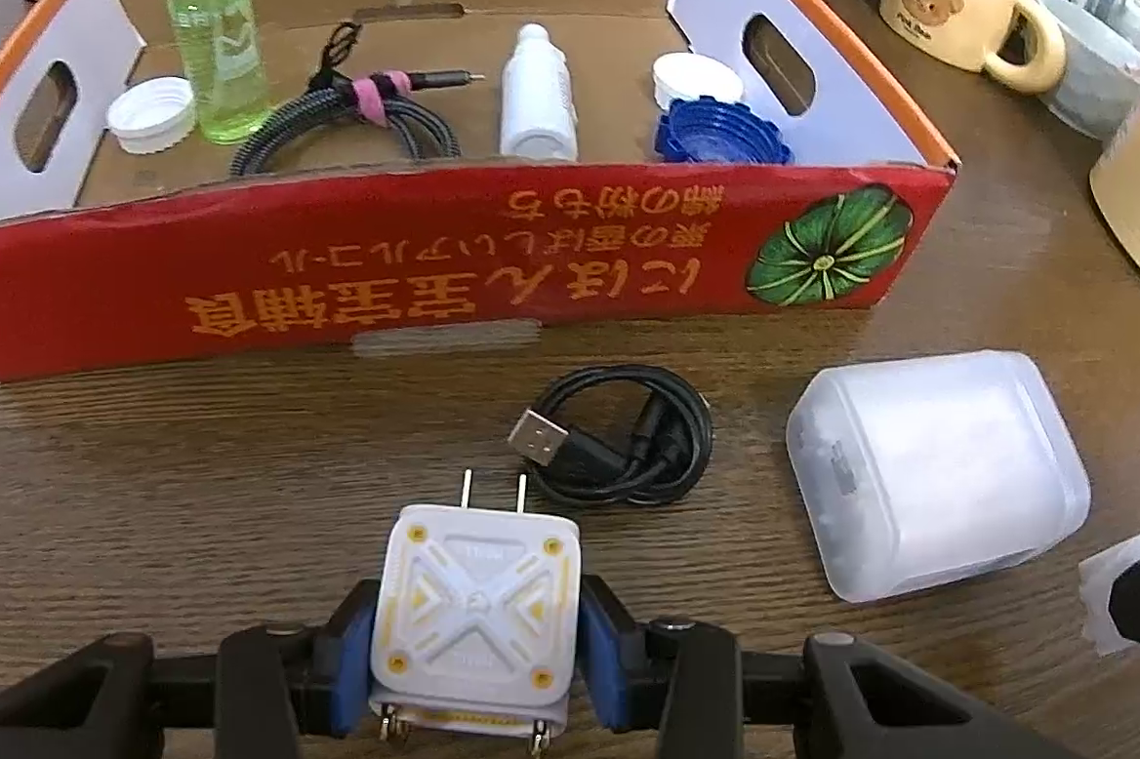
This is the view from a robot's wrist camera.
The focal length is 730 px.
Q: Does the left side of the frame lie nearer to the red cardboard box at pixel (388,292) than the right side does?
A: Yes
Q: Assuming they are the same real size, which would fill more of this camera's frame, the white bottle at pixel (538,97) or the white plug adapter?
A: The white plug adapter
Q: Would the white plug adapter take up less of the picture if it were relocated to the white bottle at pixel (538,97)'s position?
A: Yes
